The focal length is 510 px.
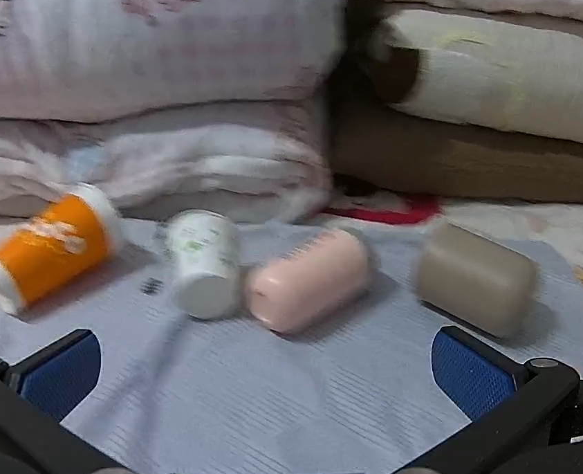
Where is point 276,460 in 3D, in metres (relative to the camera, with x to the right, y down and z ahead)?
(-0.009, 0.150, 0.321)

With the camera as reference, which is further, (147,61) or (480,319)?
(147,61)

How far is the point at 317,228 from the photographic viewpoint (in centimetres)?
55.3

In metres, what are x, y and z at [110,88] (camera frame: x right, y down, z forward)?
(-0.188, -0.155, 0.498)

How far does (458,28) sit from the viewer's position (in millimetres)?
561

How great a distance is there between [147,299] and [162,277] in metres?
0.035

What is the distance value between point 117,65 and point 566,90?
53.6cm

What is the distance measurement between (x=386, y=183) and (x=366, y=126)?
0.261ft

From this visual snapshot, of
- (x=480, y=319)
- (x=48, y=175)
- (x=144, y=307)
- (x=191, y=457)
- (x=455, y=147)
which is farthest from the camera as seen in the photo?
(x=455, y=147)

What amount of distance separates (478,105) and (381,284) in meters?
0.270

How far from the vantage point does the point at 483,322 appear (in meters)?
0.411

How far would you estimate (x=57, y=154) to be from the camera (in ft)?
1.797

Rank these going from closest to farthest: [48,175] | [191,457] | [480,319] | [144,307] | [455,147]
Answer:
[191,457] < [480,319] < [144,307] < [48,175] < [455,147]

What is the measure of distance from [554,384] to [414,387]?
31.2 cm

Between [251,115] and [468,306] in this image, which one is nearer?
[468,306]

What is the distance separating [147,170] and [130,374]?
0.246m

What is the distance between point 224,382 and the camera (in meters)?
0.379

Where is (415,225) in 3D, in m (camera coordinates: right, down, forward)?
(0.151, -0.014, 0.614)

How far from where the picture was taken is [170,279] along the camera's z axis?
1.580 ft

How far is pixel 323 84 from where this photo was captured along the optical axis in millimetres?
702

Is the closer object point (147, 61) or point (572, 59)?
point (147, 61)

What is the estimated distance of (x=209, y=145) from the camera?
52.8 centimetres

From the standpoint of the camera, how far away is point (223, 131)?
1.739 ft
